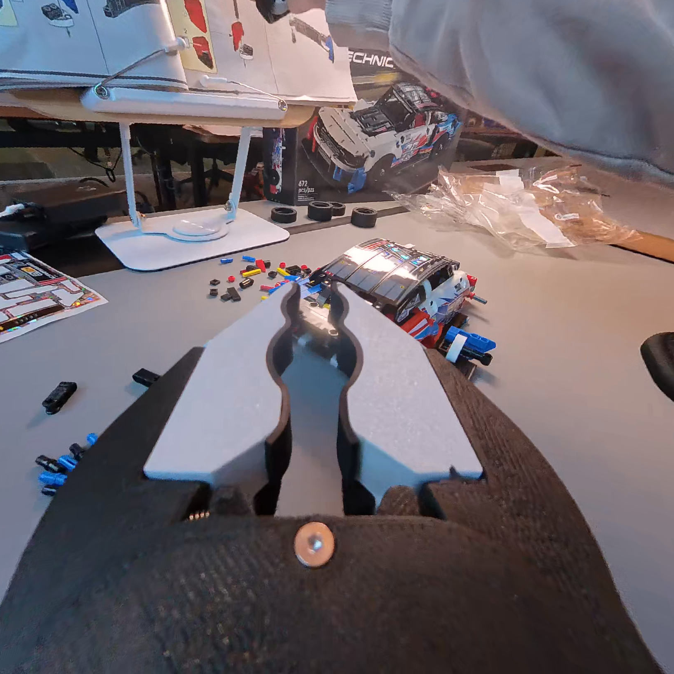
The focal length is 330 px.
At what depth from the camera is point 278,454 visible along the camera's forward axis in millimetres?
73

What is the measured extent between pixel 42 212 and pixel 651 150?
0.559 meters

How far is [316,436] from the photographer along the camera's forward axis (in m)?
0.216

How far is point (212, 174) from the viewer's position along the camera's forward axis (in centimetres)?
264.1

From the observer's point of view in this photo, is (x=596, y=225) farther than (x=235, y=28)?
Yes

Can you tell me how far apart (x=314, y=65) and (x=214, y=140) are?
1337 millimetres

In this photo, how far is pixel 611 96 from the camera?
213 mm

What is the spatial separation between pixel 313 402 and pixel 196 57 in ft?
1.207

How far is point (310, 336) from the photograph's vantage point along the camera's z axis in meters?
0.259

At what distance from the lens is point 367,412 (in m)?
0.078

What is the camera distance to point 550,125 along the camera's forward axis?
0.792 feet

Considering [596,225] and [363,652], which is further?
[596,225]

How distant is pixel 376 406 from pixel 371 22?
33.3 cm

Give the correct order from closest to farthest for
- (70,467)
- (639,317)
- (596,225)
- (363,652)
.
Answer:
(363,652)
(70,467)
(639,317)
(596,225)

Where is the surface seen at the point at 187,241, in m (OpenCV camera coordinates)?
(-0.198, -0.126, 0.418)

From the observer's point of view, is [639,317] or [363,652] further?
[639,317]

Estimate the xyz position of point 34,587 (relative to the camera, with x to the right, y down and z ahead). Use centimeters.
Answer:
(-4.4, 3.6, 4.8)

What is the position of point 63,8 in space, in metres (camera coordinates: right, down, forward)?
(-0.219, -0.263, 0.237)

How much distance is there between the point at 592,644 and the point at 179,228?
1.616ft

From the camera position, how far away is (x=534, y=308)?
390 millimetres

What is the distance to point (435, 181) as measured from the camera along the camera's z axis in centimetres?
74.0

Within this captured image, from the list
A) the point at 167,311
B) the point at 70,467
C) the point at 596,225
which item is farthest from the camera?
the point at 596,225

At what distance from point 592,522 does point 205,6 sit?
0.531 meters
